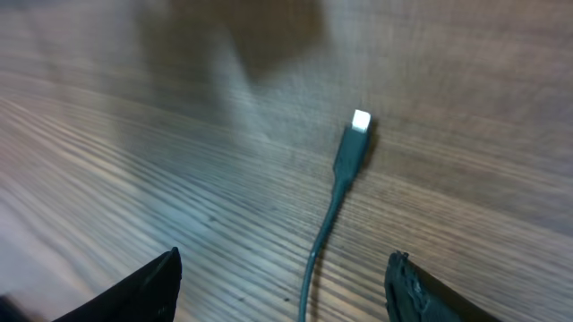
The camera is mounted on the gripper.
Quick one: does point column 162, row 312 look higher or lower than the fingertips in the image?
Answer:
In the image, point column 162, row 312 appears lower than the fingertips.
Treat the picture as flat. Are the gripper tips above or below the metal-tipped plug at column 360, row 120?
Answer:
In the picture, the gripper tips are below the metal-tipped plug at column 360, row 120.
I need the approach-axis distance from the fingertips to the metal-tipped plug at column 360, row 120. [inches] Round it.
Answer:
Around 2 inches forward.
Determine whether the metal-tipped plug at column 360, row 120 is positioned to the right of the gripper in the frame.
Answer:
yep
